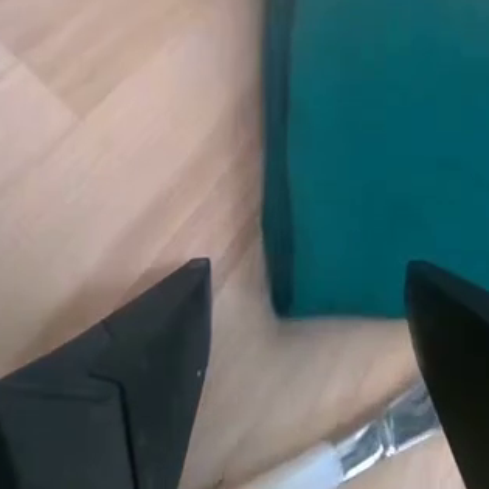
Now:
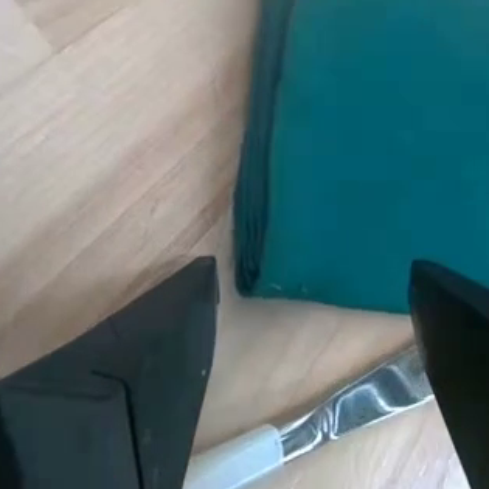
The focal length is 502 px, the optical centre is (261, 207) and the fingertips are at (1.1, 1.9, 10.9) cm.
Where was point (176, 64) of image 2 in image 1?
[188, 113]
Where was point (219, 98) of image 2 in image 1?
[231, 140]
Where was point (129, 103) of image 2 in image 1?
[149, 155]
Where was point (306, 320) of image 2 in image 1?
[350, 336]
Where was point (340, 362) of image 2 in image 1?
[389, 376]
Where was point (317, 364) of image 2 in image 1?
[366, 379]
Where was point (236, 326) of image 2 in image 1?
[283, 348]
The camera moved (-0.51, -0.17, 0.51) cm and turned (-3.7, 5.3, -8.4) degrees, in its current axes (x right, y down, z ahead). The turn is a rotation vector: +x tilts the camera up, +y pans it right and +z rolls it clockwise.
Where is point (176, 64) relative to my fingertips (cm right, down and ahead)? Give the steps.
In image 1: (188, 113)
Lens distortion: small
Without the rotation = (188, 113) rotated by (3.7, -5.3, 8.4) degrees = (156, 64)
Parallax in x = 156 - 176 = -20 px
Pixels from centre = 156 - 261 = -105 px
Depth = (focal length * move right - pixels from centre * move ahead) / parallax = (502 * (-0.51) - (-105) * 0.51) / (-20) = (-256.02 - (-53.55)) / (-20) = -202.47 / (-20) = 10.1 cm
Right of the camera = (x - centre x) * depth / focal length = (176 - 261) * 10.1 / 502 = -1.7 cm
Down from the camera = (y - centre y) * depth / focal length = (64 - 207) * 10.1 / 502 = -2.9 cm
From the fingertips = (right, down, depth) - fingertips = (-1.7, -2.9, 10.1) - (1.1, 1.9, 10.9) = (-2.8, -4.8, -0.8) cm
Would closing now pinch that exact spot? no
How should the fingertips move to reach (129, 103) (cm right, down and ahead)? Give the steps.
In image 1: (149, 155)
Lens distortion: small
Without the rotation = (149, 155) rotated by (3.7, -5.3, 8.4) degrees = (109, 100)
Parallax in x = 109 - 129 = -20 px
Pixels from centre = 109 - 261 = -152 px
Depth = (focal length * move right - pixels from centre * move ahead) / parallax = (502 * (-0.51) - (-152) * 0.51) / (-20) = (-256.02 - (-77.52)) / (-20) = -178.5 / (-20) = 8.9 cm
Right of the camera = (x - centre x) * depth / focal length = (129 - 261) * 8.9 / 502 = -2.3 cm
Down from the camera = (y - centre y) * depth / focal length = (103 - 207) * 8.9 / 502 = -1.8 cm
From the fingertips = (right, down, depth) - fingertips = (-2.3, -1.8, 8.9) - (1.1, 1.9, 10.9) = (-3.4, -3.7, -2.0) cm
Would closing now pinch that exact spot? no
